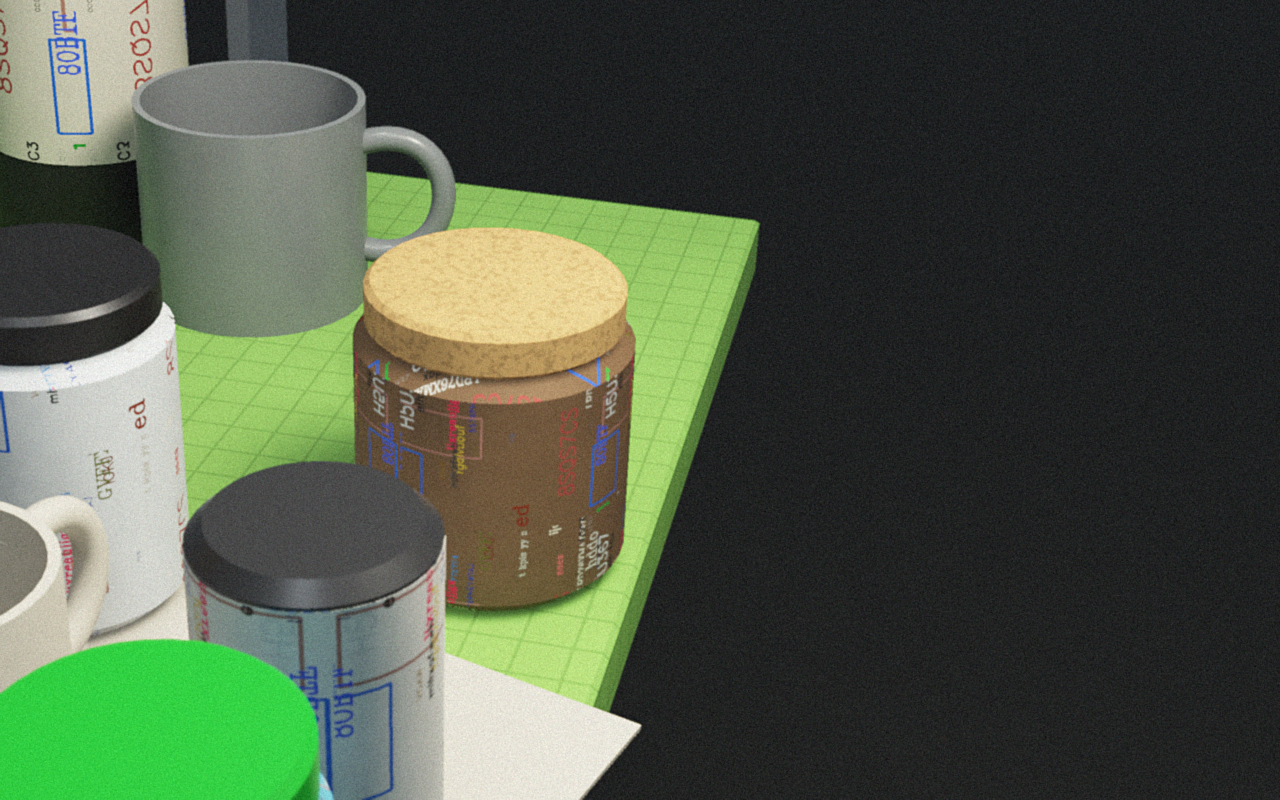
distance camera to the jar seen at (501, 405): 0.54 meters.
pixel (146, 133) depth: 0.72 meters.
distance from camera to the mug seen at (265, 196): 0.71 meters.
viewer distance to pixel (543, 466): 0.56 meters.
pixel (404, 637) distance from viewpoint: 0.37 meters.
pixel (107, 355) depth estimate: 0.52 meters.
